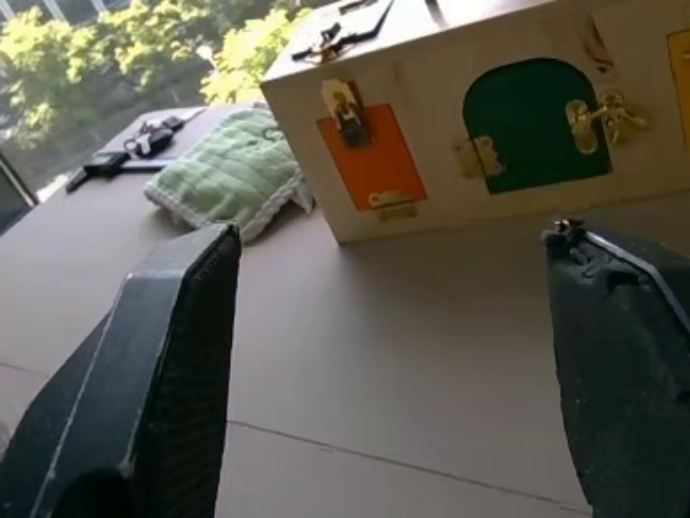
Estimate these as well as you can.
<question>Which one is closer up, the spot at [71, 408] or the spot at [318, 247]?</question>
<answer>spot at [71, 408]</answer>
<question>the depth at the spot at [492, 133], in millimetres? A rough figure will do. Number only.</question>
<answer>373</answer>
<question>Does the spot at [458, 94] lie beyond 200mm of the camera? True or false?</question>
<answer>True.</answer>
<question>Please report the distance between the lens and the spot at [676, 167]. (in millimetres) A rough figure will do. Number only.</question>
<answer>355</answer>
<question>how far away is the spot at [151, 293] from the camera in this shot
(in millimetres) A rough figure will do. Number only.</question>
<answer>76</answer>
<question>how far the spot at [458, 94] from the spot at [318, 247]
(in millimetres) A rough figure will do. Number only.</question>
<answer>156</answer>
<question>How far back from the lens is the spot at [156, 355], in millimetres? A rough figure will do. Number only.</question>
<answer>67</answer>
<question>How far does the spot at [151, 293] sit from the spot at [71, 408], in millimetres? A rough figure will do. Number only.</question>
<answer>16</answer>
